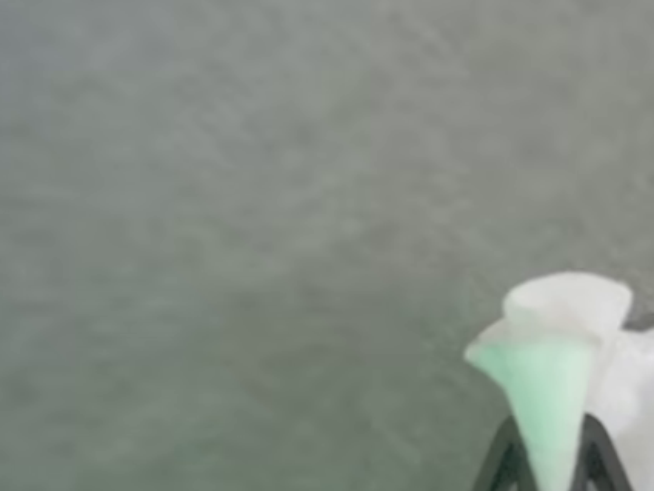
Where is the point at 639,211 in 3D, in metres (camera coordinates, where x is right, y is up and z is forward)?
(0.065, 0.008, 0.154)

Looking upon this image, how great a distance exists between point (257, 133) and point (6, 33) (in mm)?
45

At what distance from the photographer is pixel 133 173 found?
0.152 m

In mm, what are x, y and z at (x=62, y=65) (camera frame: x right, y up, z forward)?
(-45, 31, 156)

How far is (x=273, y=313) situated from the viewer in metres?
0.147

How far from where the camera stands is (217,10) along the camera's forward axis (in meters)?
0.160

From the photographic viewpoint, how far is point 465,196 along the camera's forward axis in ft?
0.502

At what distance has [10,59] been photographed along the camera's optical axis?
0.156 meters

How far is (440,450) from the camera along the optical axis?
0.141 m

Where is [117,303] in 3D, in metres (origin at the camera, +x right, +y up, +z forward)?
(-0.035, -0.011, 0.146)

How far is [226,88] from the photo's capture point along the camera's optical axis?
0.156 m

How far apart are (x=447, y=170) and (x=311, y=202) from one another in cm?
2.7

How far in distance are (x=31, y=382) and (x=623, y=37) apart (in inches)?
5.28

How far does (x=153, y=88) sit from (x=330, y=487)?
7.9cm

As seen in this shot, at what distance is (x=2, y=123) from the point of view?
0.503 ft

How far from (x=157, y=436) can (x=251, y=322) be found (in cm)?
2.5

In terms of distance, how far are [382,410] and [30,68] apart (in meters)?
0.086

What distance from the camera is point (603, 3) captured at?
0.165 m
